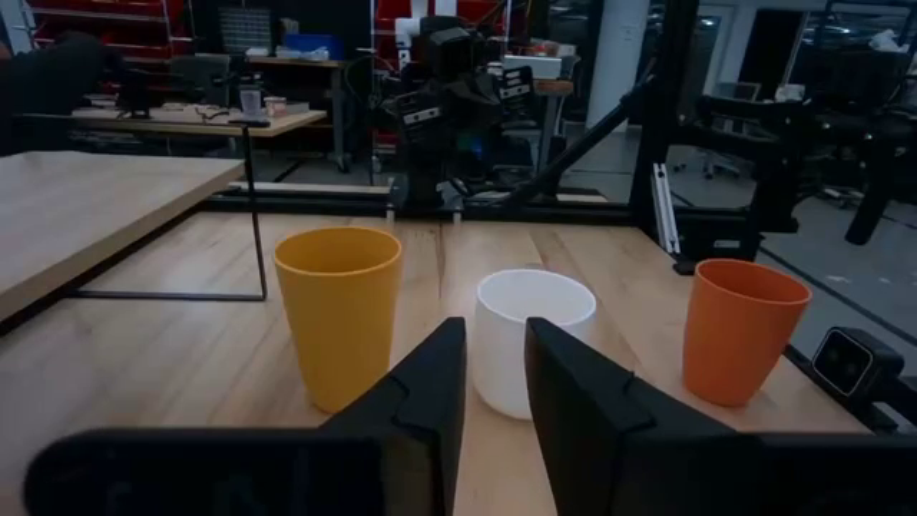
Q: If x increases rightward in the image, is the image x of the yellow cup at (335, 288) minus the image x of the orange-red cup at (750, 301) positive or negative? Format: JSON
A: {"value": "negative"}
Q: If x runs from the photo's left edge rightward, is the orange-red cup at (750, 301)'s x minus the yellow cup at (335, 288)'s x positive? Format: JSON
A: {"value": "yes"}
